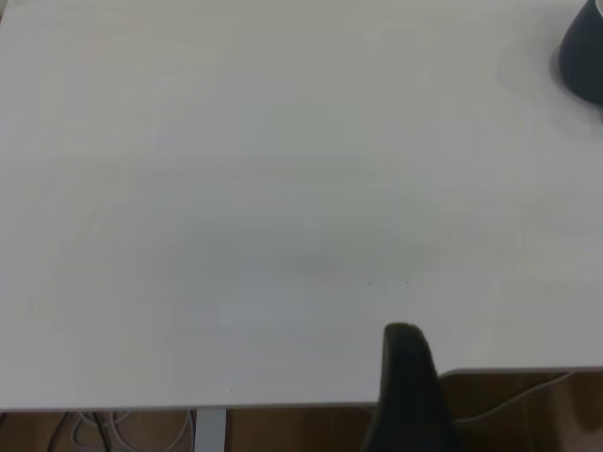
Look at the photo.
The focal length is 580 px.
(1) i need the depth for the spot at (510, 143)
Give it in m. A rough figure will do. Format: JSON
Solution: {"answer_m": 0.55}
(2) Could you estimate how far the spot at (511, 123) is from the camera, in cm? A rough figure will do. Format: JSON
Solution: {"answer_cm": 56}
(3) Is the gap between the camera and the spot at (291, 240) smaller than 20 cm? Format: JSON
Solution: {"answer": false}
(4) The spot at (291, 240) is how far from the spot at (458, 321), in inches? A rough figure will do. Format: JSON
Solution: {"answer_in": 6}
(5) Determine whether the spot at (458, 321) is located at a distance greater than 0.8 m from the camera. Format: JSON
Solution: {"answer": false}
